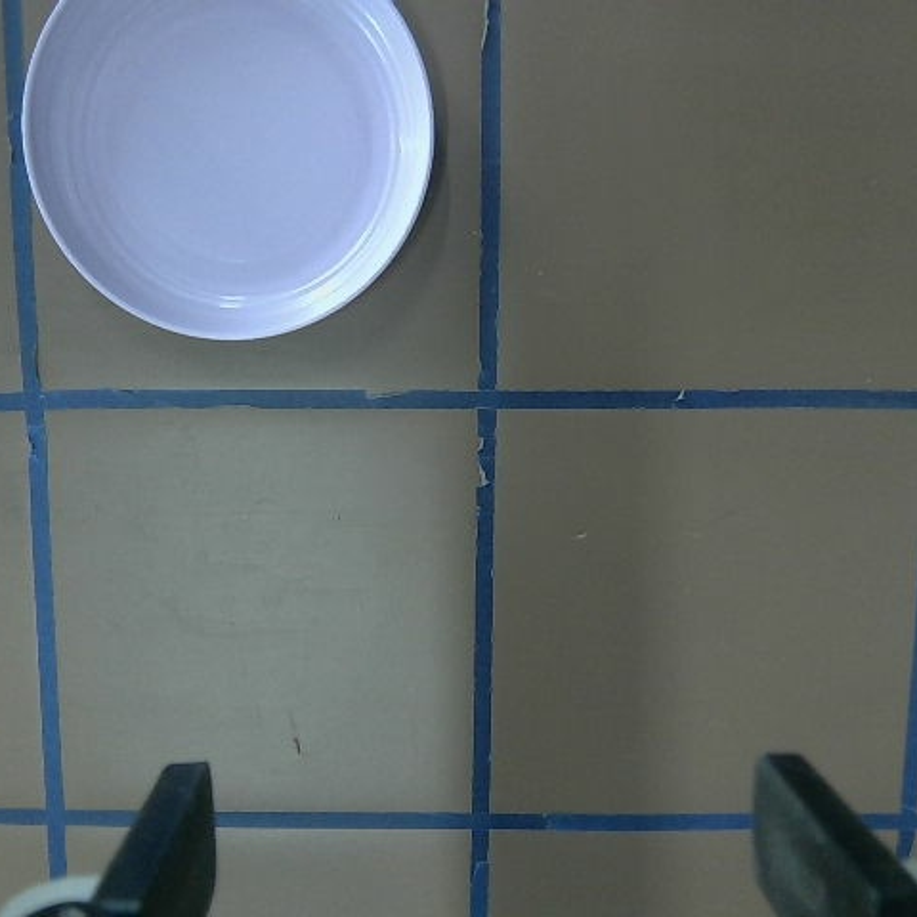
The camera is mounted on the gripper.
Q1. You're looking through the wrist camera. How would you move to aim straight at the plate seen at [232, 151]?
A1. Left 105 millimetres, up 182 millimetres.

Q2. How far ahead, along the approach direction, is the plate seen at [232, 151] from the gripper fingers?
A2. 314 millimetres.

